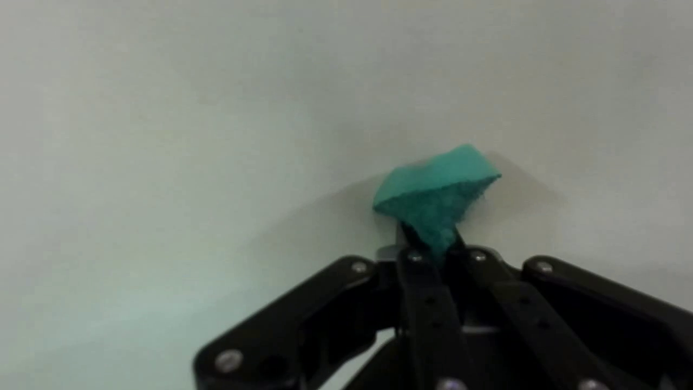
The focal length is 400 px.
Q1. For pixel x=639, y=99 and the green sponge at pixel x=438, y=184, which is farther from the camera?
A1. Pixel x=639, y=99 is farther.

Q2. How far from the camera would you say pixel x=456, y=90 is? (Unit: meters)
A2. I'd say 0.168 meters.

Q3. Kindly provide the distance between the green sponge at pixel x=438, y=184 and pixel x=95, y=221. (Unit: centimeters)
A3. Roughly 13.6 centimeters.

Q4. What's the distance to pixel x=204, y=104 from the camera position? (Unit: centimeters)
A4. 15.6 centimeters.

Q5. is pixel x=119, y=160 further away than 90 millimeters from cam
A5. Yes

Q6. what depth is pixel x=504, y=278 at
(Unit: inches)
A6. It's 4.5 inches away.

